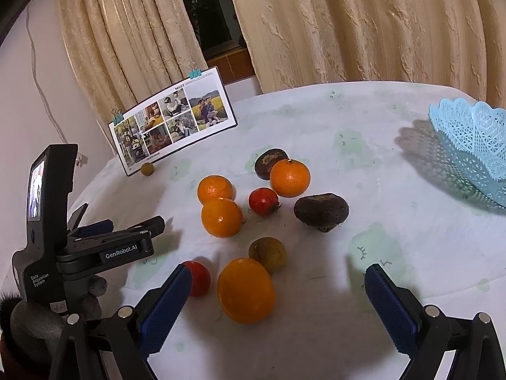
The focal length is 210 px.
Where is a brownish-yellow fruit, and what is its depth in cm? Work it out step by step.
Pixel: (268, 254)
Edge pixels: (254, 241), (285, 265)
Span in pixels = √((285 − 254)² + (265 − 241)²) = 39 px
Actual span ≈ 2.9 cm
Depth = focal length × actual span / span in pixels = 210 × 2.9 / 39 = 15.6 cm
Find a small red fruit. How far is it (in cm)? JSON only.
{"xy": [199, 278], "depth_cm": 15.0}
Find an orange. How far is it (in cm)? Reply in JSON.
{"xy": [245, 290], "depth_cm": 12.0}
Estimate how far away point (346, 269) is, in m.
0.14
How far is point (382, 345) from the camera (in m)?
0.10
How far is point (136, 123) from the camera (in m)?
0.38
